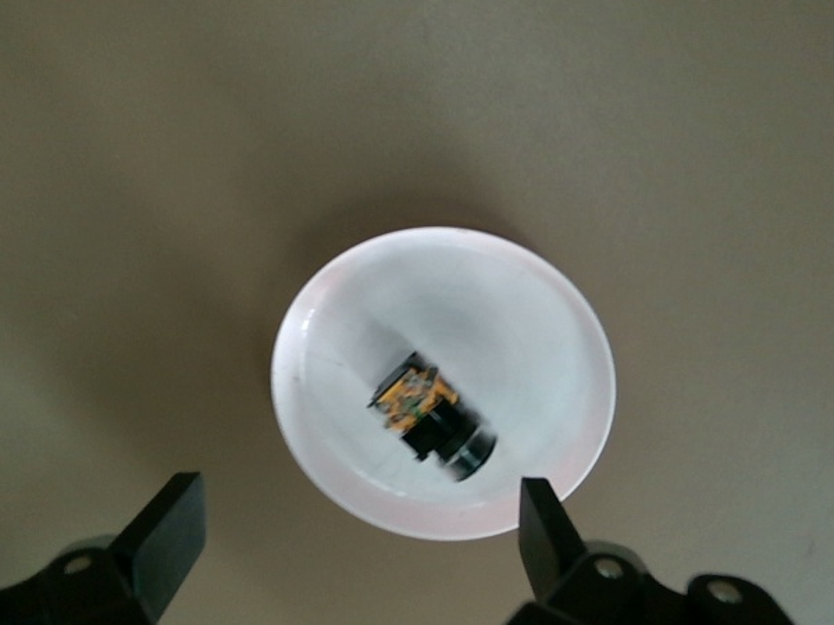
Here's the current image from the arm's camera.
Input: What's the forward offset of the round white plate seen at column 464, row 297 from the fingertips along the tool axis? (Unit: mm) Digits only.
Output: 127
Input: Horizontal alignment with the round white plate seen at column 464, row 297 requires moving which way, left or right?
Output: right
